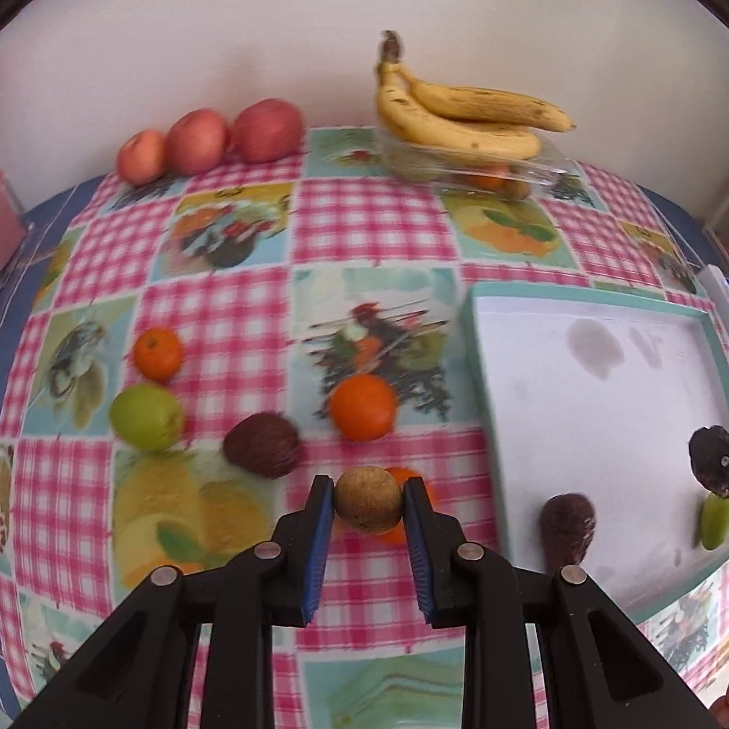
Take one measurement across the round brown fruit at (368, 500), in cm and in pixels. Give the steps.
Actual size ≈ 2.3 cm
Edges: (368, 466), (368, 533)
Size in the image = 533 - 466 = 67 px
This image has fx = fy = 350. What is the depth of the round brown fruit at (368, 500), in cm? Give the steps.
Depth = focal length * actual size / size in the image = 350 * 2.3 / 67 = 12.0 cm
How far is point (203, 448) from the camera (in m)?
0.19
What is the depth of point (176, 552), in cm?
16.4
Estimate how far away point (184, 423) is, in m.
0.19
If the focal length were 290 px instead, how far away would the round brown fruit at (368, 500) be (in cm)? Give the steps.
Depth = focal length * actual size / size in the image = 290 * 2.3 / 67 = 10.0 cm
